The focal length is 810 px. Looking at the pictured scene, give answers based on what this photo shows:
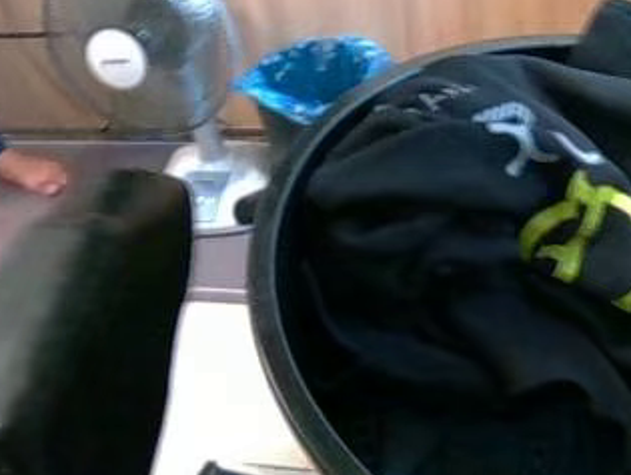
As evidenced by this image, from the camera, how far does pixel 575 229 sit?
314mm

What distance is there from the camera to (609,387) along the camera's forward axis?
1.027 feet

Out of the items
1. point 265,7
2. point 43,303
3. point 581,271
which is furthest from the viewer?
point 265,7

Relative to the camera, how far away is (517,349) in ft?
1.03

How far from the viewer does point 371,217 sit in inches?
12.87

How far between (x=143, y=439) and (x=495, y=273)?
260 millimetres

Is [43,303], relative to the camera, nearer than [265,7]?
Yes

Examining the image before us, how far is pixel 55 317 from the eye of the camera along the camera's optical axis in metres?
0.07

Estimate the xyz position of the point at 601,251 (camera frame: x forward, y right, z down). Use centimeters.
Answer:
(31.1, 11.4, 0.6)

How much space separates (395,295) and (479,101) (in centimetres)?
9.3

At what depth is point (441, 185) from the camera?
0.32m

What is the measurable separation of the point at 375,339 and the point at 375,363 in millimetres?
10

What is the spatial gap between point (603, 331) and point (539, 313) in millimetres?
26

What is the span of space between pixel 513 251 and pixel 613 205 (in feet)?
0.14

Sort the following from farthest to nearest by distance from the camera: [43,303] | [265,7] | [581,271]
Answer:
[265,7], [581,271], [43,303]

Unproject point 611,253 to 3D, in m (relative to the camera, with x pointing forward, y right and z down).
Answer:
(0.310, 0.117, 0.006)

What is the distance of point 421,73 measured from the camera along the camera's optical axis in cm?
36.3

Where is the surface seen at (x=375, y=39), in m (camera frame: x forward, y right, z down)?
(1.239, 0.094, -0.305)

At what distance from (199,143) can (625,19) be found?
1.02 m

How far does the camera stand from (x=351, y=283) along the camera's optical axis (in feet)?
1.07

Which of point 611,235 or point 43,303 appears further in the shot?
point 611,235

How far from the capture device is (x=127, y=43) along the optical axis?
1.19 m
